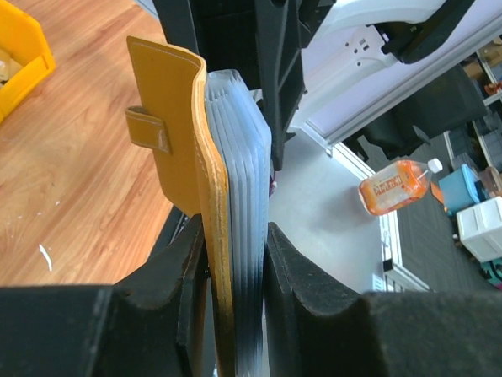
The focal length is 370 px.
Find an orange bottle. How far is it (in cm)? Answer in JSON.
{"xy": [397, 185], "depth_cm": 87.7}
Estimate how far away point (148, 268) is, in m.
0.091
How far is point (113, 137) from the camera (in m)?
0.558
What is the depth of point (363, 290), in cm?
78.0
